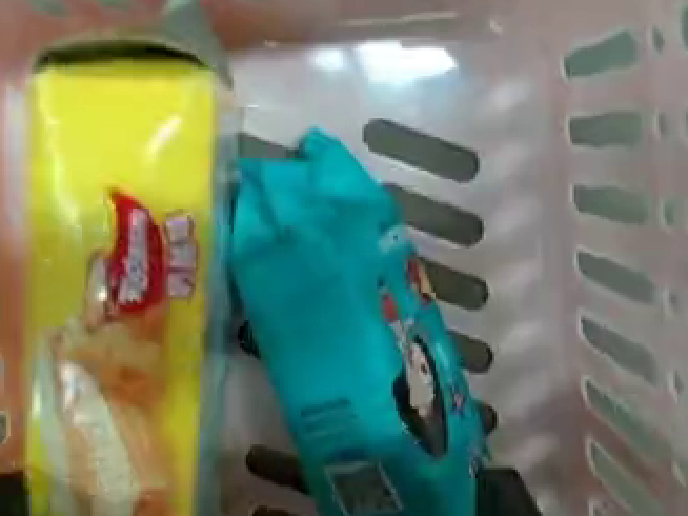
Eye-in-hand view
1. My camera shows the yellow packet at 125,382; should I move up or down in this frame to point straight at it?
Up.
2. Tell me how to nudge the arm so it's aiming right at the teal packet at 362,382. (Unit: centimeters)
Right 2.2 centimeters and up 0.9 centimeters.
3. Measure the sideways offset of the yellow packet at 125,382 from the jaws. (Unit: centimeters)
Left 2.2 centimeters.
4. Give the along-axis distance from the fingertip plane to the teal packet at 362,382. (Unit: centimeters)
About 3.1 centimeters.
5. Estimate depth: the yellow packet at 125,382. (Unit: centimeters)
About 14.0 centimeters.
